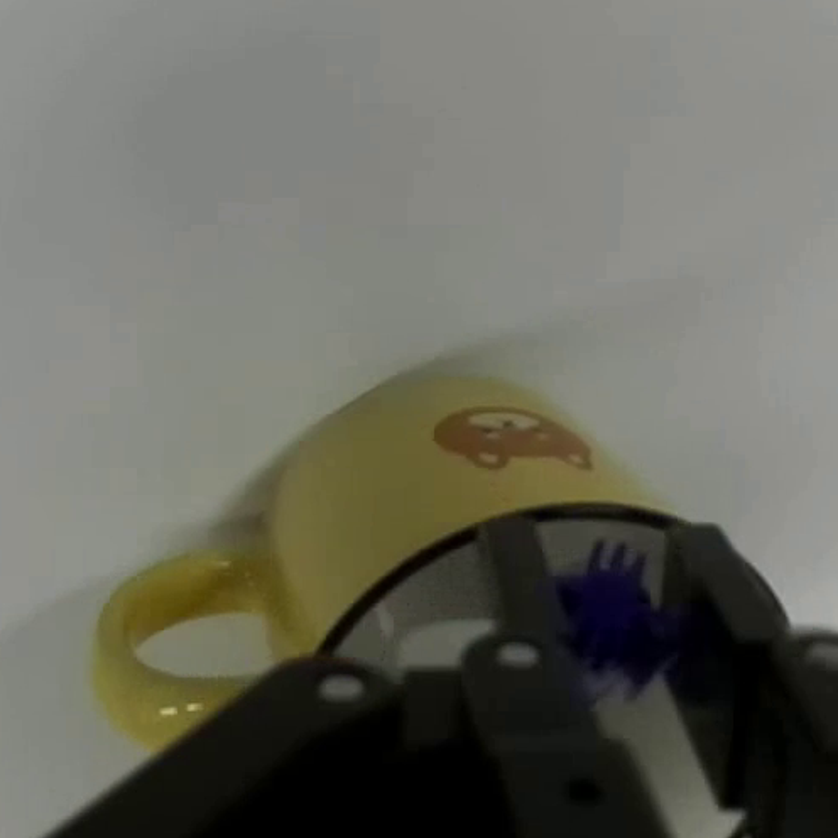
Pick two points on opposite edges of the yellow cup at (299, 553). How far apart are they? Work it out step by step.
Physical size ≈ 11.3 cm
Edge pixels: (97, 647), (574, 426)
Size in pixels = √((574 - 97)² + (647 - 426)²) = 526 px
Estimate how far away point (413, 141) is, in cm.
25.8
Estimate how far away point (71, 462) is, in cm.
27.0
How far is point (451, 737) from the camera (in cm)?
12.2
